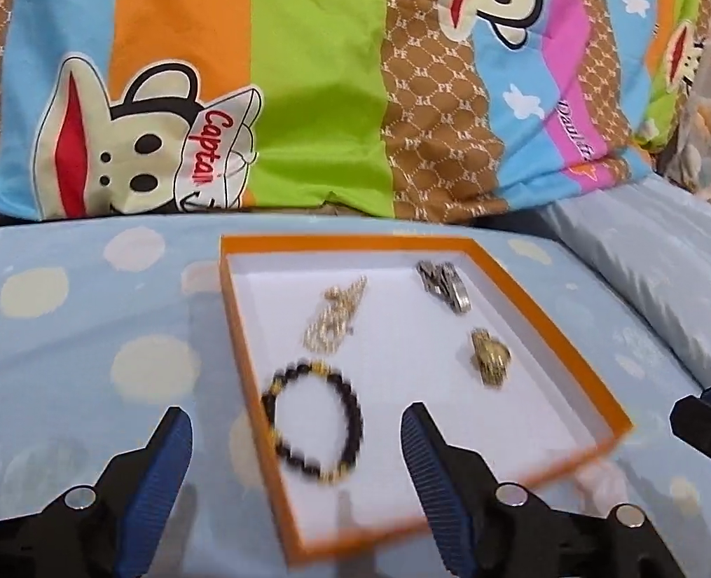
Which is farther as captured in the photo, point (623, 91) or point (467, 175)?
point (623, 91)

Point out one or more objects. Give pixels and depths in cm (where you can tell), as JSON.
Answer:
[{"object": "black bead bracelet", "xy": [314, 429]}, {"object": "orange-rimmed white tray", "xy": [546, 327], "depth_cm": 27.9}, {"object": "gold watch", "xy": [489, 356], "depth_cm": 26.2}, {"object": "striped cartoon-monkey blanket", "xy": [293, 19], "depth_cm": 36.5}, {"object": "silver watch", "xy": [444, 284], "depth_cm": 32.1}, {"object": "pale gold chain", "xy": [335, 312]}]

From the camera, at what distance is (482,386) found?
256 millimetres

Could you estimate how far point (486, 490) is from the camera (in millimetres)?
81

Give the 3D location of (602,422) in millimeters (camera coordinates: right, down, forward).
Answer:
(157, 80, 228)

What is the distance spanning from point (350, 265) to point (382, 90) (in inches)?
8.59

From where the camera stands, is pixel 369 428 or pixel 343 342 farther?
pixel 343 342

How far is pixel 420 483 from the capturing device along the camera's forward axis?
102 millimetres

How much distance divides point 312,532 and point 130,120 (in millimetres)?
338

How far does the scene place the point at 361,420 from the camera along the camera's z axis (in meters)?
0.210

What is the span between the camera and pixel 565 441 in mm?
231

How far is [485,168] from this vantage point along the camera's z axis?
0.444m

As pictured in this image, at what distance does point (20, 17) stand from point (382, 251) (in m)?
0.396

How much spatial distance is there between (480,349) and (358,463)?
4.58 inches

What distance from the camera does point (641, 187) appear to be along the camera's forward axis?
68.0 cm

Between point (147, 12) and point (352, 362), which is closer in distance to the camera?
point (352, 362)

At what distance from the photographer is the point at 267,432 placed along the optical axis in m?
0.165

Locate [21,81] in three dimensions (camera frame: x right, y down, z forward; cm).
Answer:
(-28.9, -19.2, 26.5)
